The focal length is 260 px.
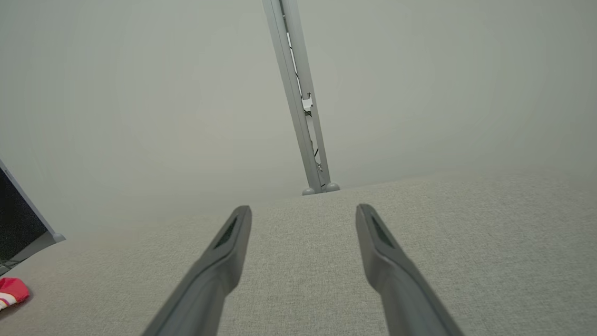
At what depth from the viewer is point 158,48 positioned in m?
0.665

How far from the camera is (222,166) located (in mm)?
775

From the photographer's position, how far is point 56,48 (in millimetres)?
682

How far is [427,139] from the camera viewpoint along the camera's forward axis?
696 millimetres

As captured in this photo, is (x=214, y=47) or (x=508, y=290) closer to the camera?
(x=508, y=290)

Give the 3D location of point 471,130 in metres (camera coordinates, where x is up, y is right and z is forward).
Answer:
(0.097, 0.443, 0.673)

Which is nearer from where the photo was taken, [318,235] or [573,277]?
[573,277]

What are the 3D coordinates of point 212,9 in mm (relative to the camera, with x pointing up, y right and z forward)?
(361, -198, 625)

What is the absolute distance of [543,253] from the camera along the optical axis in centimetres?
23.8

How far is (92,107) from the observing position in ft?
2.420

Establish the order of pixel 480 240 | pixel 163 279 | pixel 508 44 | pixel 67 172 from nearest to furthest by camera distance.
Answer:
pixel 480 240 < pixel 163 279 < pixel 508 44 < pixel 67 172

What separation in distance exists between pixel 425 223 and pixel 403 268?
0.906 feet

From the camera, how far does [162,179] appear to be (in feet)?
2.652

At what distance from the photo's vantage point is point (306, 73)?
664mm

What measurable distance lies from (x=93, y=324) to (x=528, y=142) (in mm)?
949

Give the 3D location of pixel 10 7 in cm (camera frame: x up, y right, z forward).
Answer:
(40.6, -72.5, 64.7)

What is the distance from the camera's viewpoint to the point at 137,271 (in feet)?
1.181

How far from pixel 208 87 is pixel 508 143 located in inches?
31.12

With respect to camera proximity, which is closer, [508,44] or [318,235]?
[318,235]

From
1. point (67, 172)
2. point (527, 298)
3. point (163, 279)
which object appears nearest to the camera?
point (527, 298)

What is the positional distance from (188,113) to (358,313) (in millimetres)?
669

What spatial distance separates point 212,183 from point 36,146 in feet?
1.848

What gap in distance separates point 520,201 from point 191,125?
72.8cm
